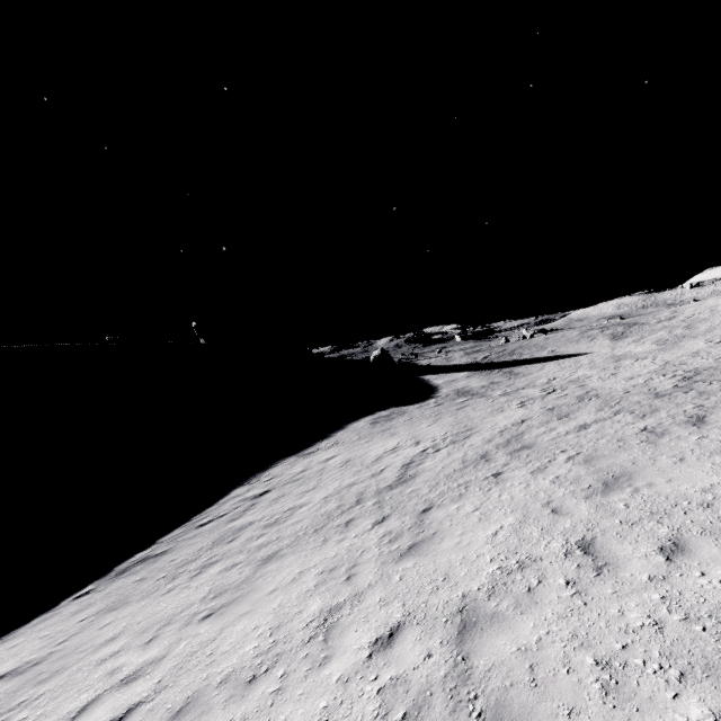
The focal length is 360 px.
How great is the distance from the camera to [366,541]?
329 inches

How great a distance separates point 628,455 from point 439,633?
6.40 meters

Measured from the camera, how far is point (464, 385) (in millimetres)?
34250

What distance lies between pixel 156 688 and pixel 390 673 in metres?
4.02

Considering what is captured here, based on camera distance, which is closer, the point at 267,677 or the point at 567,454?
the point at 267,677

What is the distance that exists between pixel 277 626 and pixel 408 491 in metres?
5.22

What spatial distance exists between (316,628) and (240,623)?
1.81 meters

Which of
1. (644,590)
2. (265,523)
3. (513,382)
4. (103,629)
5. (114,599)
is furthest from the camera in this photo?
(513,382)

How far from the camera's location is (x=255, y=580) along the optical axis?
27.0ft

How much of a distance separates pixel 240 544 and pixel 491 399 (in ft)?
56.8

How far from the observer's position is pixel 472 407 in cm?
2152

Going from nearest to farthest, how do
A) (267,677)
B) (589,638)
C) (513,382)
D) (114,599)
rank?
(589,638) → (267,677) → (114,599) → (513,382)

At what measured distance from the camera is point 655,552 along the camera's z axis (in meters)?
4.97

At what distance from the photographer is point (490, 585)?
17.9 feet

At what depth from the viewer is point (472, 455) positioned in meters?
11.9

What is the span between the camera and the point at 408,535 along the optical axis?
7953 mm

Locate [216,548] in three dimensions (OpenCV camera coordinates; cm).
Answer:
(-440, 574, 1104)

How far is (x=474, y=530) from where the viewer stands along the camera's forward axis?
7.22 m

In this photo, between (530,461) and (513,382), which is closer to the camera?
(530,461)

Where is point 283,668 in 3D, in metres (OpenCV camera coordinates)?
(-1.12, 4.46, 5.22)

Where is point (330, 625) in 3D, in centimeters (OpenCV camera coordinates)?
(-48, 429, 583)

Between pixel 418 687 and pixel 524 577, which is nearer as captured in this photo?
pixel 418 687

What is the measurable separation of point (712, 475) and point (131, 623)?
40.0ft
